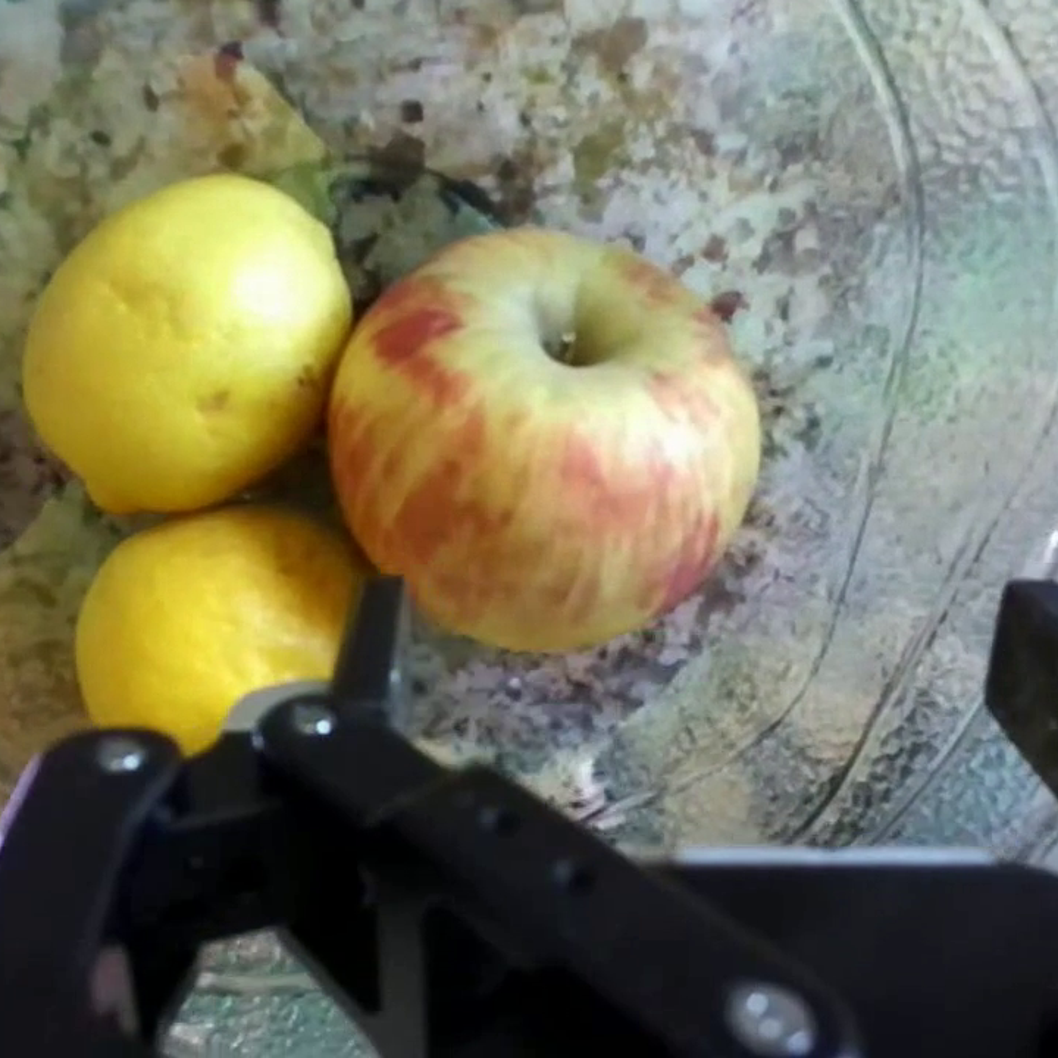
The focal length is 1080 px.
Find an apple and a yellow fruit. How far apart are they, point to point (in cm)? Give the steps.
Apple: pixel (540, 401), depth ~ 17.8 cm
Yellow fruit: pixel (194, 313), depth ~ 19.0 cm
Offset across the image ~ 6.3 cm
Depth offset = 19.0 - 17.8 = 1.2 cm
Straight-line distance = sqrt(offset across the image**2 + depth offset**2) = sqrt(6.3**2 + 1.2**2) = 6.4 cm
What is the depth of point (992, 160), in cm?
19.7
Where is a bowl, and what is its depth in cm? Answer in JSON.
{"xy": [958, 185], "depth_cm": 20.4}
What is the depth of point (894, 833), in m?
0.231
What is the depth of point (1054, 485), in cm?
24.7
